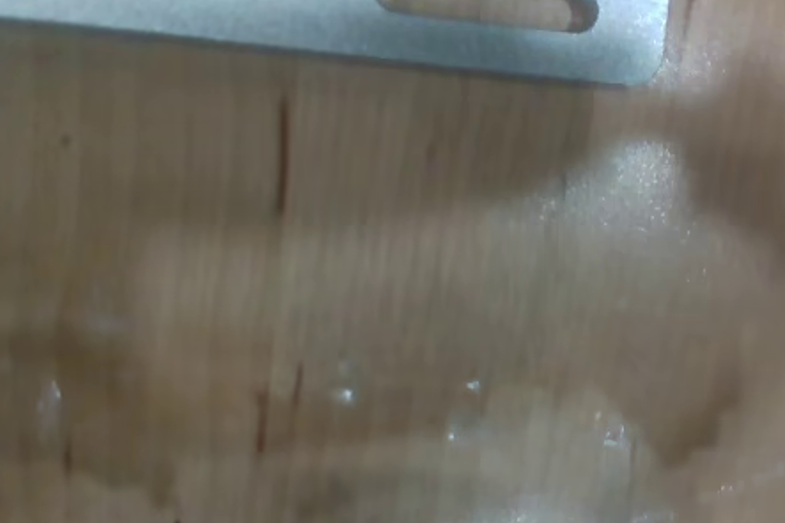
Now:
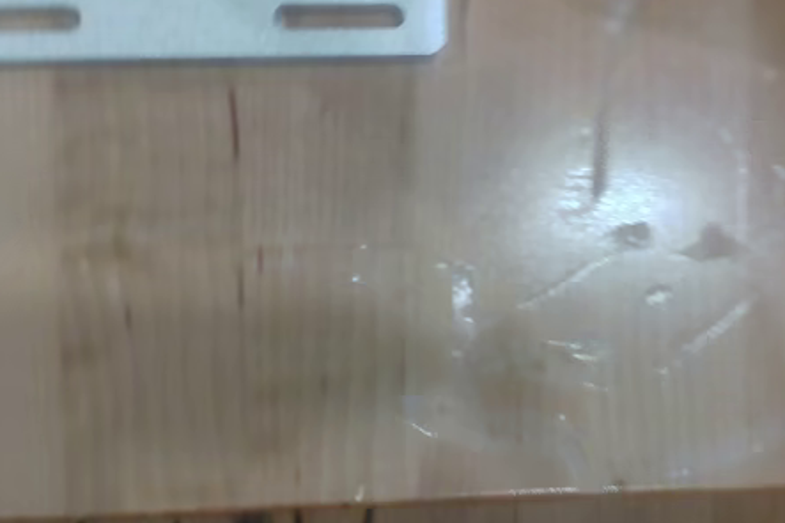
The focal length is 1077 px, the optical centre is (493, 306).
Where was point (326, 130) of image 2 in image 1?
[433, 184]
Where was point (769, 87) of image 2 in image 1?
out of view
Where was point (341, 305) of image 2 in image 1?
[416, 464]
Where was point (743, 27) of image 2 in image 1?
out of view
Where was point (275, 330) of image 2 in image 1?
[307, 492]
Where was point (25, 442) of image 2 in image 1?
out of view
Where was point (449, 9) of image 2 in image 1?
[666, 7]
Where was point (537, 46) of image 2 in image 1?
out of view
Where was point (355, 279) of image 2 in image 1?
[445, 425]
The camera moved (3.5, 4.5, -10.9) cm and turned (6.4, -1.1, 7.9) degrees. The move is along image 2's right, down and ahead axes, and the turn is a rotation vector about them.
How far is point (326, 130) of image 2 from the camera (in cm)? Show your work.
Match in image 1: (433, 184)
Lens distortion: small
Corrected for the turn = (433, 184) rotated by (-6.4, 1.1, -7.9) degrees = (446, 312)
Disparity in y = 312 − 130 = 182 px
Pixels from centre = 312 − 306 = 6 px
Depth = (focal length × move down − pixels from centre × move ahead) ÷ disparity = (1077 × 4.5 − 6 × (-10.9)) ÷ 182 = (4846.5 − (-65.4)) ÷ 182 = 4911.9 ÷ 182 = 27.0 cm
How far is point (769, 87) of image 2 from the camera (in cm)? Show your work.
Match in image 1: out of view, so can't triangulate
Estimated depth ≈ 28.6 cm
